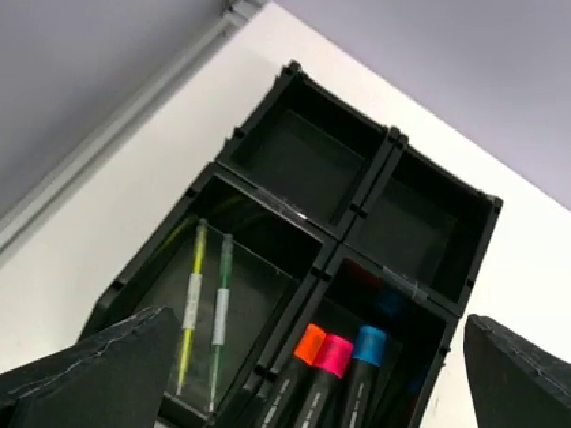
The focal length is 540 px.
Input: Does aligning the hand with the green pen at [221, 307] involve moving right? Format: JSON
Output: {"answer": false}
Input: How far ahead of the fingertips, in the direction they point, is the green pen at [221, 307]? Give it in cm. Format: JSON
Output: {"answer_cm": 17.2}
